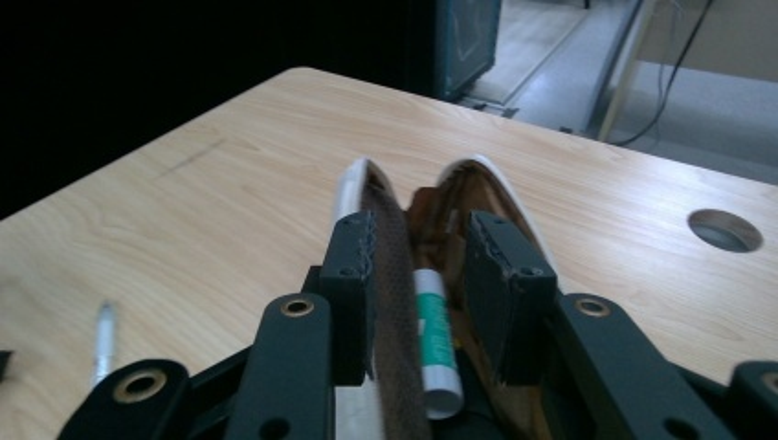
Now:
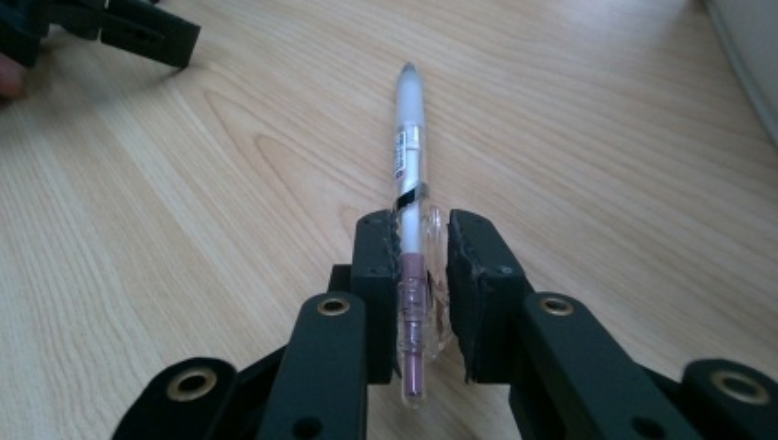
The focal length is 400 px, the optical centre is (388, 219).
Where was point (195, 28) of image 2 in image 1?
[6, 358]
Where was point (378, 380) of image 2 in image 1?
on the gripper
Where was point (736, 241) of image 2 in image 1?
out of view
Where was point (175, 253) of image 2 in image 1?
out of view
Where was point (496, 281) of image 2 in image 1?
on the gripper
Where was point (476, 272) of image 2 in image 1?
on the gripper
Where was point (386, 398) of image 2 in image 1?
out of view
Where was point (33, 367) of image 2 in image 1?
out of view
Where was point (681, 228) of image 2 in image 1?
out of view
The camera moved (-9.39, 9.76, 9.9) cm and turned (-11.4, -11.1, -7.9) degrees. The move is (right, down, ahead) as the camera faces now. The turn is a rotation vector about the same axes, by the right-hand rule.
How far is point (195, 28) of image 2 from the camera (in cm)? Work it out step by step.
Match in image 1: (6, 358)
Lens distortion: small
Without the rotation = (6, 358) rotated by (11.4, 11.1, 7.9) degrees = (134, 221)
Parallax in y = 221 − 28 = 193 px
Pixels from centre = 221 − 219 = 2 px
Depth = (focal length × move down − pixels from centre × move ahead) ÷ parallax = (400 × 9.76 − 2 × 9.9) ÷ 193 = (3904 − 19.8) ÷ 193 = 3884.2 ÷ 193 = 20.1 cm
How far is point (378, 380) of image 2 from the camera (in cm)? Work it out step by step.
Match in image 1: it moves with the camera, so can't triangulate
Depth ≈ 7.7 cm
